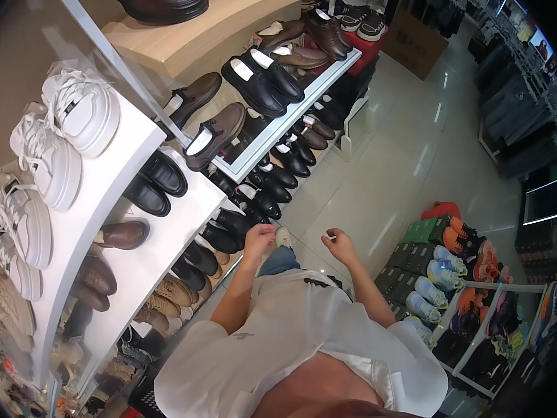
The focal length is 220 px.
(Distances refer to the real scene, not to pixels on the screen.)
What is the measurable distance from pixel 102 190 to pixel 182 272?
2.444 feet

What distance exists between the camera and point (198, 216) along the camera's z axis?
63.1cm

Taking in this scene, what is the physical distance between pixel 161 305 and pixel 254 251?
680 millimetres

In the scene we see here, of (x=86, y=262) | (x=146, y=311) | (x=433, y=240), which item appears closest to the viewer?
(x=86, y=262)

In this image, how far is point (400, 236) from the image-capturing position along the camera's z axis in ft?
4.595

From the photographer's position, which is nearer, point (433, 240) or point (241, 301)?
point (241, 301)

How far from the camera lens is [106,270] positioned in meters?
0.561

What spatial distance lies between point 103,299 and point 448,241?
5.429 feet

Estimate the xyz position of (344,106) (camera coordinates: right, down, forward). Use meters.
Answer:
(0.439, -0.659, 1.231)

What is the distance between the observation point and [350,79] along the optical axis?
3.122ft

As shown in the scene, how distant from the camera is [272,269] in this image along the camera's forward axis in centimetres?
70.0

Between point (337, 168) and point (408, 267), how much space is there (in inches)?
34.41

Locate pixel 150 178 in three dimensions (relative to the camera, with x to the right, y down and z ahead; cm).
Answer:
(-38.7, -9.1, 56.4)

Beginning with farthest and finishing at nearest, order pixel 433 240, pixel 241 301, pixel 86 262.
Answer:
pixel 433 240 → pixel 86 262 → pixel 241 301

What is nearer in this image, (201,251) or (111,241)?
(111,241)

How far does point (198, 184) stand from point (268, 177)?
0.549 metres

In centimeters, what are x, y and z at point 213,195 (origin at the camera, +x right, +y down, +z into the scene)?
(-19.5, -4.0, 62.7)

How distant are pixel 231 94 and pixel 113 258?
2.875 ft

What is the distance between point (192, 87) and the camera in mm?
523

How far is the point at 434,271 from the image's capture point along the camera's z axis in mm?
900

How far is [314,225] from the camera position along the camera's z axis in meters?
1.508

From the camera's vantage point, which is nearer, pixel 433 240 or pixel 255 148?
pixel 255 148

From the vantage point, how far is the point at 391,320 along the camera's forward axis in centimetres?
40.4
